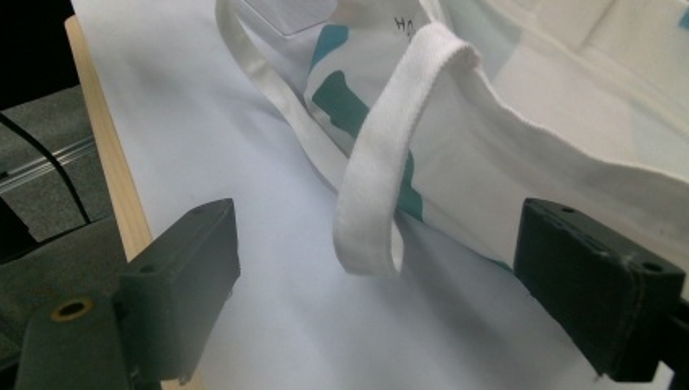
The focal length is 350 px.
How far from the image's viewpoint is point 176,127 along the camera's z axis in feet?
1.07

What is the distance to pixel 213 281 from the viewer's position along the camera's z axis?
0.273 feet

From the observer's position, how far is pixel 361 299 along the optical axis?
0.711 ft

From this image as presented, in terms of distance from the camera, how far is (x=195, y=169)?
0.29 metres

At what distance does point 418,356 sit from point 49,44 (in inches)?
60.23

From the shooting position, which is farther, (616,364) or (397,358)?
(397,358)

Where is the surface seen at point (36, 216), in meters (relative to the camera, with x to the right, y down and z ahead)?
(-0.988, 0.072, 1.126)

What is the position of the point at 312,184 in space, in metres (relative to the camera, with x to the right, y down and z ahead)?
(-0.024, -0.008, 0.274)

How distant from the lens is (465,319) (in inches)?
8.13

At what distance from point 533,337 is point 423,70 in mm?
170

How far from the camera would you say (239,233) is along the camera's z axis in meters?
0.25

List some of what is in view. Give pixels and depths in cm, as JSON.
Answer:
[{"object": "white handle strap", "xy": [390, 163], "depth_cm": 11.3}]

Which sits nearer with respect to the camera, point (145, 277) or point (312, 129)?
point (145, 277)

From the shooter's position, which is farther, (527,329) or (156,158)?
(156,158)

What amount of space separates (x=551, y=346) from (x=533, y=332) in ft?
0.04

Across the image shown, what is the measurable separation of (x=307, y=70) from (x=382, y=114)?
273 millimetres

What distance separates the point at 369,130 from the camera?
11.8cm

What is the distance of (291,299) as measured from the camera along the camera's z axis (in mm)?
220
